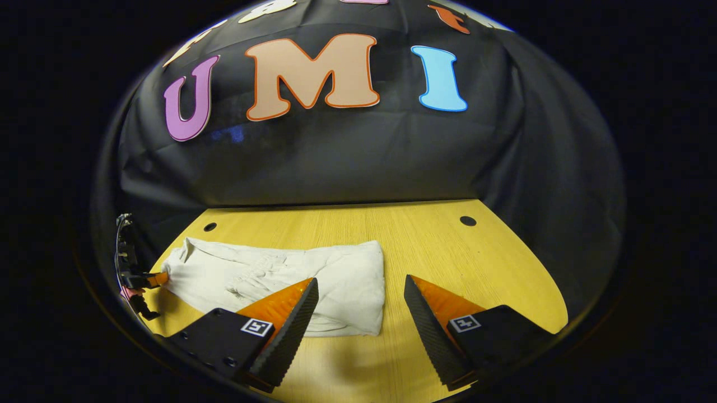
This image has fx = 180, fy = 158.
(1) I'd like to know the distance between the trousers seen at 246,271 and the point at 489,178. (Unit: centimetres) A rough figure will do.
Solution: ~87 cm
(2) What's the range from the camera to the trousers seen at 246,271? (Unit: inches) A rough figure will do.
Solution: ~13 in
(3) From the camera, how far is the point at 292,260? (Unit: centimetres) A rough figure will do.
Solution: ~37 cm
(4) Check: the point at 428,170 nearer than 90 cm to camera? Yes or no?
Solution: yes
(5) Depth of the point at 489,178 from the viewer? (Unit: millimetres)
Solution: ~578 mm
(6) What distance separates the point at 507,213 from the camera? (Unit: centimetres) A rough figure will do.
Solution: ~59 cm
